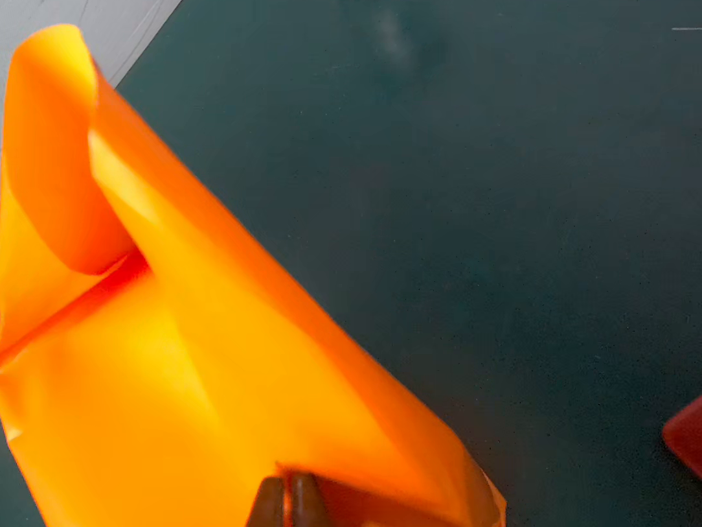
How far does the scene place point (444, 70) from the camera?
30.9 centimetres

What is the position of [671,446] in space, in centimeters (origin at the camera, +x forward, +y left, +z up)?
(18.6, -11.7, -6.4)

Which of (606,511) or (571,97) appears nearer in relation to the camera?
(606,511)

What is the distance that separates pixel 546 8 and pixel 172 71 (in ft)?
1.226

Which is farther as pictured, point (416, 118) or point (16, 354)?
point (416, 118)

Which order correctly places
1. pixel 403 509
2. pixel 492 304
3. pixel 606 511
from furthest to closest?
pixel 492 304 > pixel 606 511 > pixel 403 509

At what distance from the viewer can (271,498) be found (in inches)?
3.25

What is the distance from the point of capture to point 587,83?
0.264m

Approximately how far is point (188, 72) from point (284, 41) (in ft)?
0.420

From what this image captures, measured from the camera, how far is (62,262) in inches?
4.95

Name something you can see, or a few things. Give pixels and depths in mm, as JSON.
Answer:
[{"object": "paper", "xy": [183, 381], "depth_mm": 121}]

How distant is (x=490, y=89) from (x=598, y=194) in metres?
0.093

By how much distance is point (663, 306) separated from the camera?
0.686ft

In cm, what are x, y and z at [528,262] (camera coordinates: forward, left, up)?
(23.7, -8.7, 0.1)

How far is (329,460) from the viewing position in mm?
91

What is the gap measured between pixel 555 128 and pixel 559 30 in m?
0.070

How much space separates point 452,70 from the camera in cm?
30.6

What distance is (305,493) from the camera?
0.085 m
